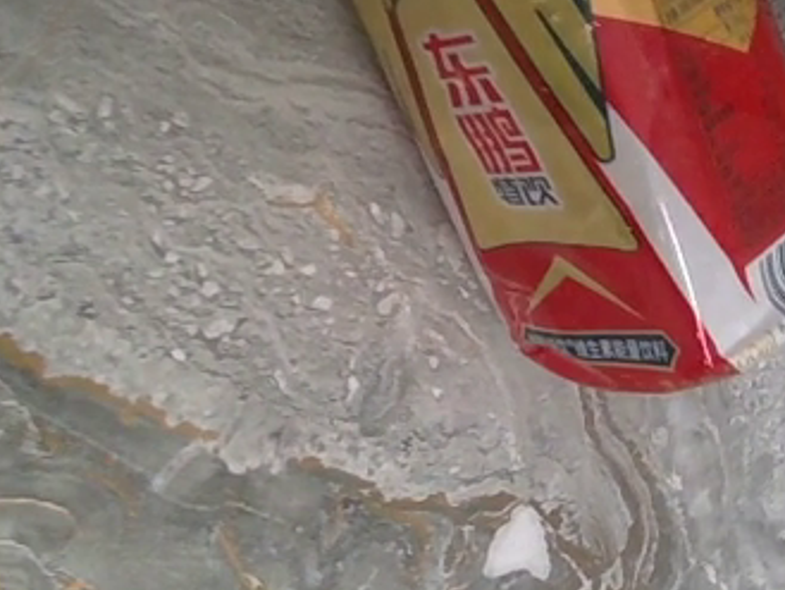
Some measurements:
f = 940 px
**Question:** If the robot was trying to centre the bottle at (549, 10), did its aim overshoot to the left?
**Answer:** yes

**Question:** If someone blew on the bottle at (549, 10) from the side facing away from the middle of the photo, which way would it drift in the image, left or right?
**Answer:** left

